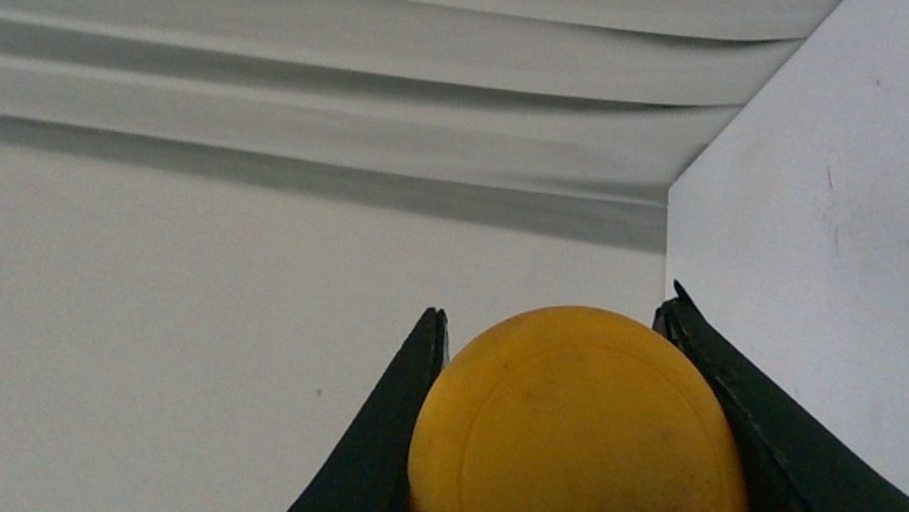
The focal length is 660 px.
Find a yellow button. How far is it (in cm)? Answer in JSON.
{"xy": [570, 437], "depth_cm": 6.9}
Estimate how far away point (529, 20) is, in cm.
54.3
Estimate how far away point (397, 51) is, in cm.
60.0
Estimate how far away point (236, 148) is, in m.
0.898
